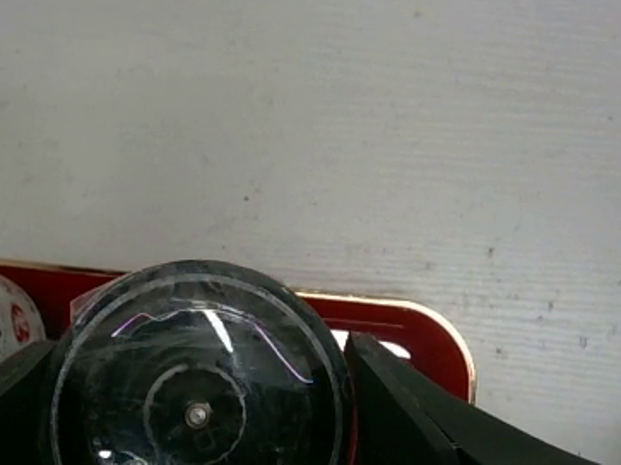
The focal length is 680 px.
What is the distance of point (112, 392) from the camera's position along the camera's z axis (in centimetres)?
12.3

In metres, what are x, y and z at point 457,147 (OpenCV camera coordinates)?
(0.062, -0.036, 0.298)

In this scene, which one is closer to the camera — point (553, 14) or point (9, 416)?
point (9, 416)

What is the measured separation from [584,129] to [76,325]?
0.812 ft

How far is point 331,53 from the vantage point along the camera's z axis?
306mm

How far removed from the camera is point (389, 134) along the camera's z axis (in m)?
0.298

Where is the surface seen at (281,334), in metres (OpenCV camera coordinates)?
(-0.006, 0.020, 0.129)

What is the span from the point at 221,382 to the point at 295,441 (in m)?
0.018

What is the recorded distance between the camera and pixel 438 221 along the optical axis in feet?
0.948

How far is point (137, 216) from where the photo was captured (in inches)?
11.08

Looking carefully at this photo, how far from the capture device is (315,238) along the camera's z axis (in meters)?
0.284

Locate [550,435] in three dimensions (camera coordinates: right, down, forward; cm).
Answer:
(9.2, 7.9, 26.9)

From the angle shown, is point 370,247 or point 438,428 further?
point 370,247

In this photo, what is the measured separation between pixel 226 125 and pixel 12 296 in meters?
0.120

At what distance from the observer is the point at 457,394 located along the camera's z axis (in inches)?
10.01

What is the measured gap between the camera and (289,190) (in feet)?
0.946

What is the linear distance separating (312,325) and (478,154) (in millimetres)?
187

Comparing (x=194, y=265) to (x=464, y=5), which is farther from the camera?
(x=464, y=5)

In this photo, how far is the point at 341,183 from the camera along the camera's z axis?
291 mm

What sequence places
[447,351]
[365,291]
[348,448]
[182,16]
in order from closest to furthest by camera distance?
[348,448], [447,351], [365,291], [182,16]

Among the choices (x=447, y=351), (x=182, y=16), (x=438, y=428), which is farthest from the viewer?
(x=182, y=16)

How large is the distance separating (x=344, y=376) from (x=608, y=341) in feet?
0.611
